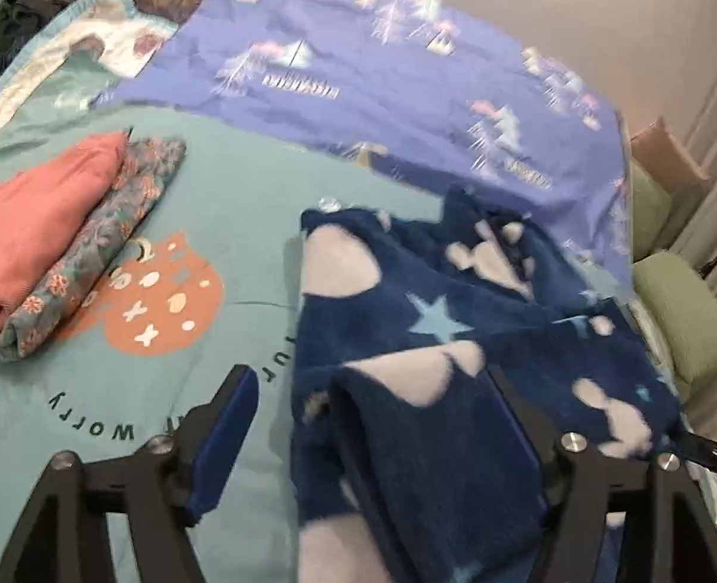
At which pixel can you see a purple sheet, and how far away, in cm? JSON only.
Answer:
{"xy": [381, 83], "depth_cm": 74.9}

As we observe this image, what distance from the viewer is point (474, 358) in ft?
0.64

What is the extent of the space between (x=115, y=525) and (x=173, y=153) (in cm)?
36.0

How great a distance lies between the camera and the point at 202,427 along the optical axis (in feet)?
0.26

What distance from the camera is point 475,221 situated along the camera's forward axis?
33.5 cm

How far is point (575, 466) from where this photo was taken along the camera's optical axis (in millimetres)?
61

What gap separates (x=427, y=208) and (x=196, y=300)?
0.32 m

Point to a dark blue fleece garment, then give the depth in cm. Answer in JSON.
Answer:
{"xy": [440, 331], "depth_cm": 23.2}

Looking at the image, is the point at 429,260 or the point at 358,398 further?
the point at 429,260

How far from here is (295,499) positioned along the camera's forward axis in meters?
0.14

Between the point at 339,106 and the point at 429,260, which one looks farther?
the point at 339,106

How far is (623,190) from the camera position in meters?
0.96

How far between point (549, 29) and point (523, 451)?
4.629 ft

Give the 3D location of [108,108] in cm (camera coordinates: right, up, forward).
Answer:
(-43.0, 30.7, 45.3)

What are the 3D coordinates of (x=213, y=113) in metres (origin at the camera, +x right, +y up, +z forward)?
(-0.255, 0.308, 0.545)

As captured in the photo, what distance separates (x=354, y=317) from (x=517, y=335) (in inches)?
4.37

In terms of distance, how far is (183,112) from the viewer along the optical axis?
17.89 inches

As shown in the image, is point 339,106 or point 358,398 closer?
point 358,398

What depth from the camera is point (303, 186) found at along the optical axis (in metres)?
0.37

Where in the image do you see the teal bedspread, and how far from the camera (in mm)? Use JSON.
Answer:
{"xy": [85, 390], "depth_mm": 156}

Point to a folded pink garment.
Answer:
(26, 237)
